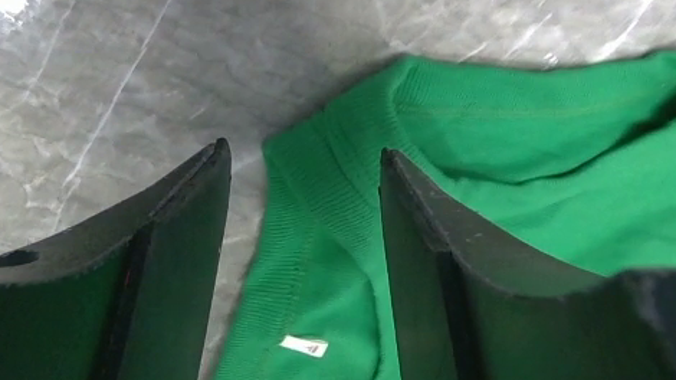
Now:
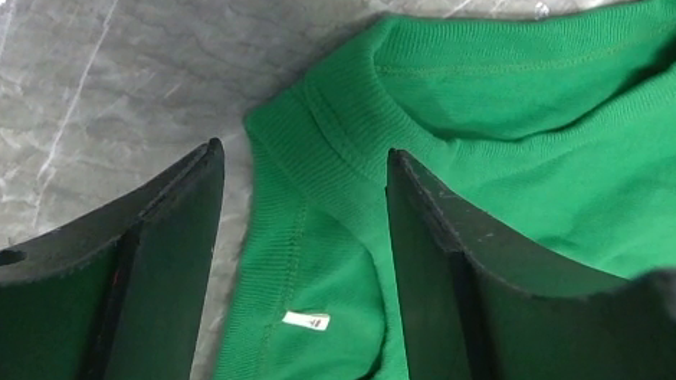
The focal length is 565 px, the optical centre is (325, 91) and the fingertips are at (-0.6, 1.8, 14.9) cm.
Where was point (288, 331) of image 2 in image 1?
[285, 355]
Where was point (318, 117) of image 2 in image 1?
[335, 148]
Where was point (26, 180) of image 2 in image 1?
[51, 188]
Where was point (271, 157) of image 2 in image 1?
[286, 183]
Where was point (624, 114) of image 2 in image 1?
[622, 165]
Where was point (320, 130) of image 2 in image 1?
[336, 160]
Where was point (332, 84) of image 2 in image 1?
[351, 118]
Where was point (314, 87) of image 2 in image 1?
[333, 119]
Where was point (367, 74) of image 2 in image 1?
[385, 111]
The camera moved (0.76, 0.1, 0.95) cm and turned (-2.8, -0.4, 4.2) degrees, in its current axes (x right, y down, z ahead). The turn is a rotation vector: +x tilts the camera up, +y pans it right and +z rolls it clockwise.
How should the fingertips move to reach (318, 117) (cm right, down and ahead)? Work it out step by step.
Same point in image 1: (335, 148)
Lens distortion: small
With the camera's turn undone = (335, 148) rotated by (2.8, 0.4, -4.2) degrees = (342, 119)
Parallax in x = 342 − 318 = 24 px
Pixels from centre = 342 − 325 = 17 px
Depth = (focal length × move right − pixels from centre × move ahead) / parallax = (565 × 0.76 − 17 × 0.95) / 24 = (429.4 − 16.15) / 24 = 413.25 / 24 = 17.2 cm
Right of the camera = (x − centre x) × depth / focal length = (318 − 325) × 17.2 / 565 = -0.2 cm
Down from the camera = (y − centre y) × depth / focal length = (117 − 91) × 17.2 / 565 = 0.8 cm
From the fingertips = (right, down, depth) − fingertips = (-0.2, 0.8, 17.2) − (-0.6, 1.8, 14.9) = (0.4, -1.0, 2.3) cm
Is that point where the fingertips would close? no
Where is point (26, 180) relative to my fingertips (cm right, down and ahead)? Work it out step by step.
Same point in image 1: (51, 188)
Lens distortion: small
With the camera's turn undone = (51, 188) rotated by (2.8, 0.4, -4.2) degrees = (65, 179)
Parallax in x = 65 − 26 = 39 px
Pixels from centre = 65 − 325 = -260 px
Depth = (focal length × move right − pixels from centre × move ahead) / parallax = (565 × 0.76 − (-260) × 0.95) / 39 = (429.4 − (-247)) / 39 = 676.4 / 39 = 17.3 cm
Right of the camera ≈ -9.3 cm
Down from the camera ≈ 2.8 cm
From the fingertips = (right, down, depth) − fingertips = (-9.3, 2.8, 17.3) − (-0.6, 1.8, 14.9) = (-8.7, 1.0, 2.4) cm
Is that point where the fingertips would close? no
